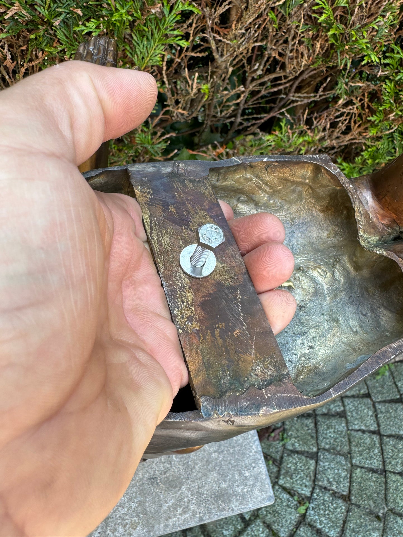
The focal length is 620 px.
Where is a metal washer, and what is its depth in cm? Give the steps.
Position in the image: (196, 269)
Edges: (180, 255), (212, 271)
Apparent size = √((212 − 180)² + (271 − 255)²) = 36 px
Real size ≈ 1.7 cm
Distance = focal length × real size ÷ apparent size = 620 × 1.7 ÷ 36 = 29.3 cm
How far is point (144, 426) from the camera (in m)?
0.240
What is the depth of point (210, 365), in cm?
27.4
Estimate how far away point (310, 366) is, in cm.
31.6
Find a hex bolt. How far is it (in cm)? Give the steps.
Position in the image: (202, 252)
Edges: (189, 275), (216, 225)
Apparent size = √((216 − 189)² + (275 − 225)²) = 57 px
Real size ≈ 2.6 cm
Distance = focal length × real size ÷ apparent size = 620 × 2.6 ÷ 57 = 28.3 cm
